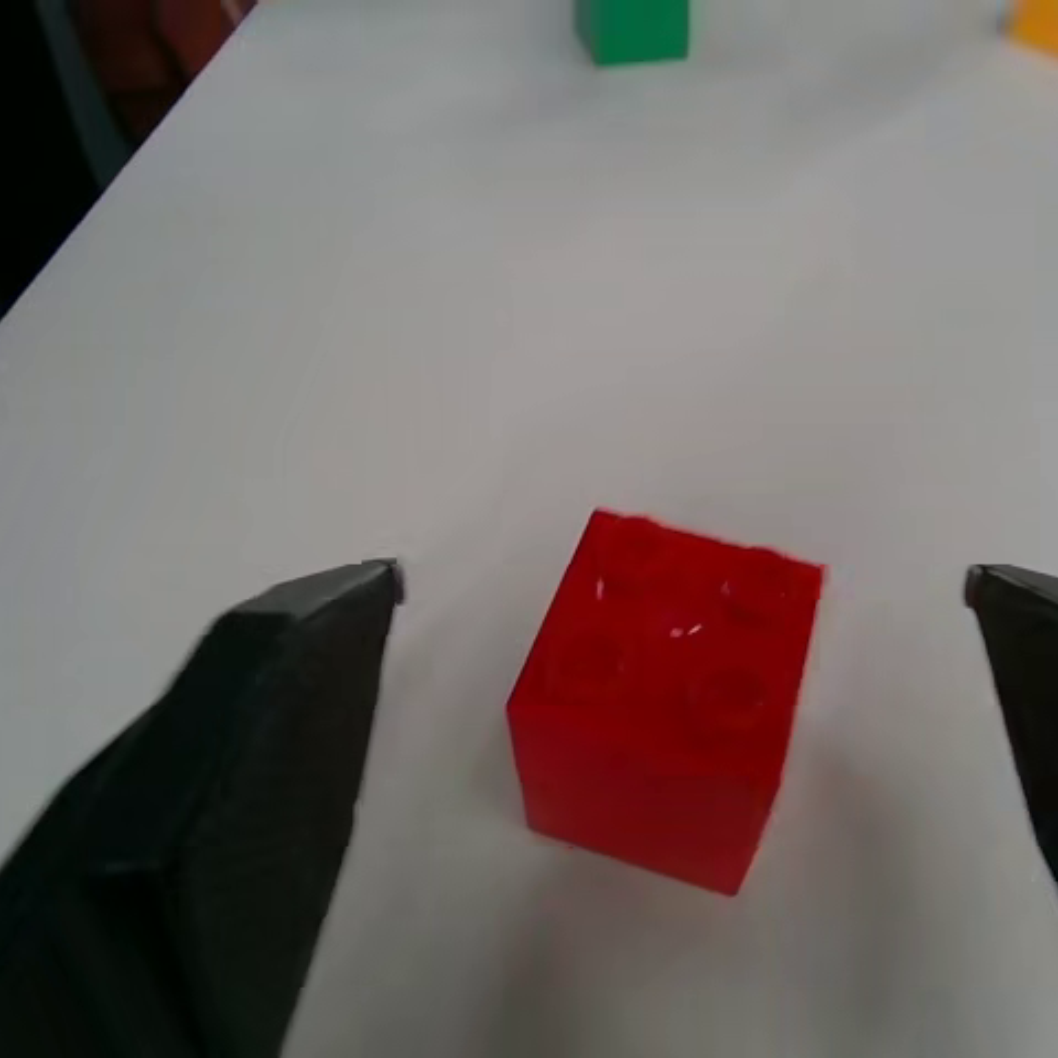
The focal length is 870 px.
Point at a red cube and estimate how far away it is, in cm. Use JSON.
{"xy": [651, 710], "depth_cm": 10.0}
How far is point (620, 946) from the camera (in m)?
0.117
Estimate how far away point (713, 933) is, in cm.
11.8
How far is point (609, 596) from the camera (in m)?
0.110
